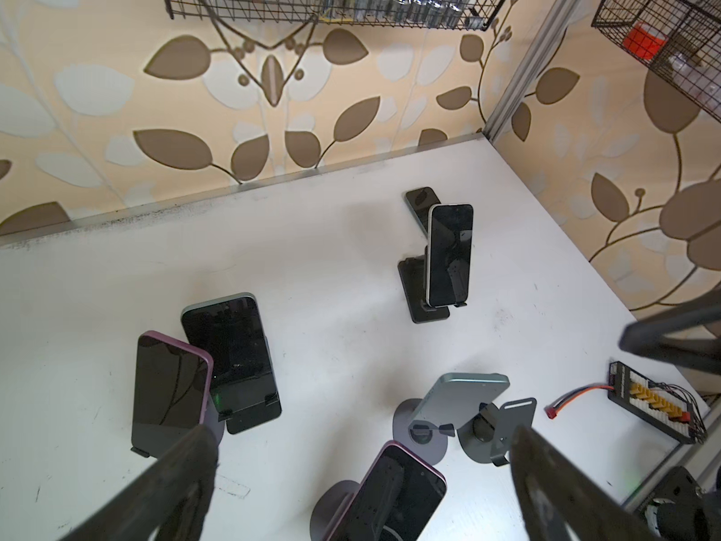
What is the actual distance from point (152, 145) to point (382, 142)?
447mm

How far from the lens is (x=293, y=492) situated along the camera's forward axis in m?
0.38

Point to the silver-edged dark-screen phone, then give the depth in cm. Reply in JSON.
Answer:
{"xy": [447, 253], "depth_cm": 44.7}

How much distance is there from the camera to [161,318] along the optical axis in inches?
17.64

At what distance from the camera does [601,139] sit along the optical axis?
629 mm

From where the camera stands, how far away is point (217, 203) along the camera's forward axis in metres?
0.56

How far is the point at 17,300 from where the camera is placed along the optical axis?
427 mm

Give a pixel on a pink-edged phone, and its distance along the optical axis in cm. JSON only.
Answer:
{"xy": [169, 389], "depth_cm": 29.3}

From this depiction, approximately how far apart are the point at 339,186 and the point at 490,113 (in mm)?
476

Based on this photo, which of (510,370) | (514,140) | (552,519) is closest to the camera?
(552,519)

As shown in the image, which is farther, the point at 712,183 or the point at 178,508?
the point at 712,183

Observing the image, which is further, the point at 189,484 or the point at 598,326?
the point at 598,326

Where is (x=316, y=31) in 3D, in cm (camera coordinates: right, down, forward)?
(-6.6, -33.6, 45.2)

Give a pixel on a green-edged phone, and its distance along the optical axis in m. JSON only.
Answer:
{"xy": [233, 355], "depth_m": 0.331}

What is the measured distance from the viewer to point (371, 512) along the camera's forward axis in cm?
29.5

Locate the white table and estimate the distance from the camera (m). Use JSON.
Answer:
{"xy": [307, 262], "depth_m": 0.533}

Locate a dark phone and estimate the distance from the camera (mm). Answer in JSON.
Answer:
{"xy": [420, 198], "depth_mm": 639}

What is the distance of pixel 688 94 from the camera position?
0.40 metres

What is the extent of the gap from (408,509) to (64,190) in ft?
2.06

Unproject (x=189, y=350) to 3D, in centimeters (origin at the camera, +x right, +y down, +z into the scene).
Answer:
(-15.6, 6.8, 27.8)

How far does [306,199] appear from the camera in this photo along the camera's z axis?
1.959 ft

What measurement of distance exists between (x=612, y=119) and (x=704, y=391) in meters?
0.54
